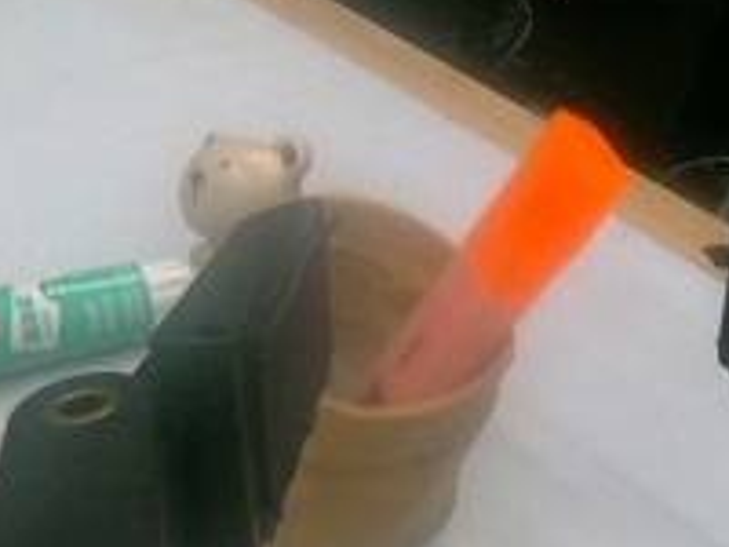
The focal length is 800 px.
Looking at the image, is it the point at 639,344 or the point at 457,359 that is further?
the point at 639,344

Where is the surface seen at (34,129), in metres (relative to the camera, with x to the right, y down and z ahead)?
(-0.137, -0.061, 0.349)

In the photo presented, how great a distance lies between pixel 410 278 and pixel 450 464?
0.175 ft

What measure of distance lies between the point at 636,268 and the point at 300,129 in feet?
0.58

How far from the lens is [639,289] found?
1.128 ft

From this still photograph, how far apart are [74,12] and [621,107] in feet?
4.90

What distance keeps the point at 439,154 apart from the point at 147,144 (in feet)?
0.46

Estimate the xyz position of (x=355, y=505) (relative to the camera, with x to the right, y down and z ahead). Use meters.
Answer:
(-0.001, 0.051, 0.178)

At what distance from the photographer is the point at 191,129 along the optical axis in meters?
0.38

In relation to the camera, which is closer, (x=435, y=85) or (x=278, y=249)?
(x=278, y=249)

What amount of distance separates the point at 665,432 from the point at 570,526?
63mm

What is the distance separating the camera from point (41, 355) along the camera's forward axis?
240 millimetres

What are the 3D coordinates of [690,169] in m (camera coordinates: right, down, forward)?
(0.708, -0.225, 1.638)

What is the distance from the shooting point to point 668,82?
157.7cm

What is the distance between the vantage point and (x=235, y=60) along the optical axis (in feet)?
1.44

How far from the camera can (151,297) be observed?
25.3cm

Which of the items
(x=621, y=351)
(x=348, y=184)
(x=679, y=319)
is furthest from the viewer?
(x=348, y=184)

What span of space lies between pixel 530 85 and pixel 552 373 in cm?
178.4

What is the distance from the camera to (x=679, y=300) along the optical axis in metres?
0.34

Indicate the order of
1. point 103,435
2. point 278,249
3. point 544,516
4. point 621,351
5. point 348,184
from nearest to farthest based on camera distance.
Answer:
point 103,435, point 278,249, point 544,516, point 621,351, point 348,184

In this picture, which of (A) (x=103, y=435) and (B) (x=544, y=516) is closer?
(A) (x=103, y=435)

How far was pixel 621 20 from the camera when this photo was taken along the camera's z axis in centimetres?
168.1

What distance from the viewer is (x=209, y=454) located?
0.07 m
